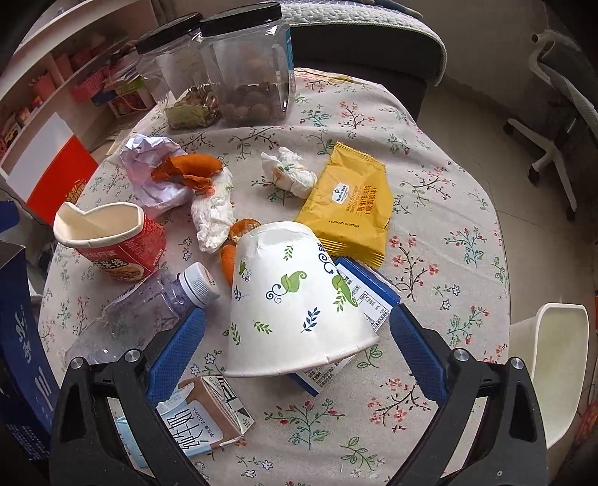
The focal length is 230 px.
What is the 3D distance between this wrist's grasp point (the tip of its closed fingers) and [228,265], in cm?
7.6

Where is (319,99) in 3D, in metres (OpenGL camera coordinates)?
(0.028, 0.201, -0.276)

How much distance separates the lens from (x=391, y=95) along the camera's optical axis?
289 mm

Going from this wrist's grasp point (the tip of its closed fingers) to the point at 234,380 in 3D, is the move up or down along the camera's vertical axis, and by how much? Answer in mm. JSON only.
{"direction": "down", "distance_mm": 68}

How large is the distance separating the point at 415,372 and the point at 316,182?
17.1 cm

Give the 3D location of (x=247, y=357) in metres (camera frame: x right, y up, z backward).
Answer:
(-0.025, -0.055, -0.100)

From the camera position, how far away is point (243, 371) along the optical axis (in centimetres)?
9.7

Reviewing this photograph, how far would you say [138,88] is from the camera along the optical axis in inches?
27.59

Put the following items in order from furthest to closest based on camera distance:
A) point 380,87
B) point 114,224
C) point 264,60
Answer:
point 380,87
point 264,60
point 114,224

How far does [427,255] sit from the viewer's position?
7.31 inches

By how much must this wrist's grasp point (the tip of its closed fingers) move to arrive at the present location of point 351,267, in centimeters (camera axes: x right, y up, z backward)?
(3.7, 2.0, -3.8)

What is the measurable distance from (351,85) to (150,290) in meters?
0.363

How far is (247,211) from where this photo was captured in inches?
8.44

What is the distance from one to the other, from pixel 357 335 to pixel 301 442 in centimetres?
11.2

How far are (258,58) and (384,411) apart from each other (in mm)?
348

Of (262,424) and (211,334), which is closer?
(262,424)

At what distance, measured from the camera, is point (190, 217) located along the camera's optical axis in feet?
0.706

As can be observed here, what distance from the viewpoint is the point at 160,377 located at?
0.204 ft

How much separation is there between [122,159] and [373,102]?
0.323 m

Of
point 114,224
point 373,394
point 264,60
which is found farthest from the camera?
point 264,60

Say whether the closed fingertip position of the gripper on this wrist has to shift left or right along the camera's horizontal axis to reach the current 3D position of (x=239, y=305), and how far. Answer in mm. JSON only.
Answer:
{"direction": "left", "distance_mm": 33}

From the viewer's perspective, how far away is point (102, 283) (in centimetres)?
18.7

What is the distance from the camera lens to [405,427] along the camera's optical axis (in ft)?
0.411

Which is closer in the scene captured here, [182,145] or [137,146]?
[137,146]

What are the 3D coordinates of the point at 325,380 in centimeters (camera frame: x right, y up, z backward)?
(1.7, -8.9, -13.3)

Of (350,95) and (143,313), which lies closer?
(143,313)

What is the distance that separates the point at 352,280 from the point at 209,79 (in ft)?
0.892
